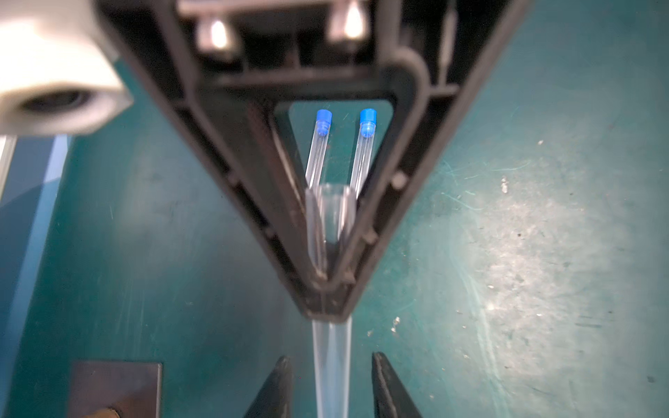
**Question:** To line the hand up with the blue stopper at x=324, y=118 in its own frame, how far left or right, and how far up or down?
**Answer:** 6 mm left / 73 mm up.

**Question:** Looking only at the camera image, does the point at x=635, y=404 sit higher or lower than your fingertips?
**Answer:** Lower.

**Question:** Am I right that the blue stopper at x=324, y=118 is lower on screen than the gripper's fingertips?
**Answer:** No.

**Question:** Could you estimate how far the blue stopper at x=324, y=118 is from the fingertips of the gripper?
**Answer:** 203 mm.

